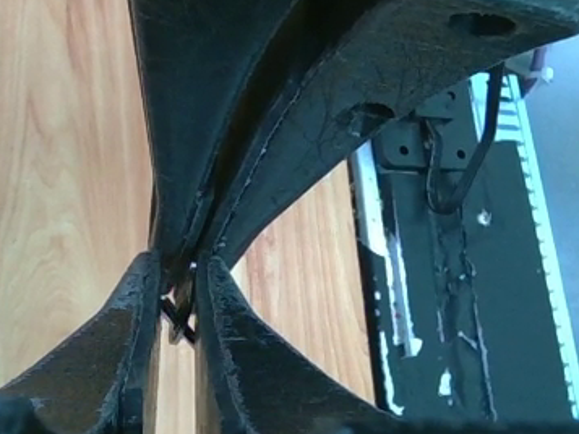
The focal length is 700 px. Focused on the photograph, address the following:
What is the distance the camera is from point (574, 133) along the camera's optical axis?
50.6cm

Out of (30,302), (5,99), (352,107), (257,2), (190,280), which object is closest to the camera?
(257,2)

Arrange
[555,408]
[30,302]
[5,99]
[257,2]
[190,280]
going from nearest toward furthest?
1. [257,2]
2. [190,280]
3. [30,302]
4. [5,99]
5. [555,408]

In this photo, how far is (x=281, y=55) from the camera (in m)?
0.109

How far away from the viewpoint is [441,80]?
0.333ft

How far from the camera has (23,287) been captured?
13.35 inches

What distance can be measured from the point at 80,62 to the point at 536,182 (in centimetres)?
29.8

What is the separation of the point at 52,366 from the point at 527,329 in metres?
0.400

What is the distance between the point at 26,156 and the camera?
357 millimetres

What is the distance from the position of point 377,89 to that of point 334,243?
0.310 meters

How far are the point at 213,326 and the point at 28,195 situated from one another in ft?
0.921

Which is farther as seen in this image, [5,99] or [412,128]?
[412,128]

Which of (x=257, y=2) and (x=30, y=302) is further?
(x=30, y=302)

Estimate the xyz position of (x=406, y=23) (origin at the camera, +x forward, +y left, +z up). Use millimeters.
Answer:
(85, -14, 23)

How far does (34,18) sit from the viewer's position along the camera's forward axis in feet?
1.248

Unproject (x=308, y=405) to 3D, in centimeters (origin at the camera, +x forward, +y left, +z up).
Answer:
(7.7, -0.2, -2.0)

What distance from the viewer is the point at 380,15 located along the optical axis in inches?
3.34

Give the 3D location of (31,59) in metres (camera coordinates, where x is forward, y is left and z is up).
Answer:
(0.373, 0.144, 0.088)

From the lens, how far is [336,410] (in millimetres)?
76

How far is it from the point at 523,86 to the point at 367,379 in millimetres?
236

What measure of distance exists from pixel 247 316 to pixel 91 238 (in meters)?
0.269

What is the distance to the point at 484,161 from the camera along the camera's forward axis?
466 mm

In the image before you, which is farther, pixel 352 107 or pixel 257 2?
pixel 352 107
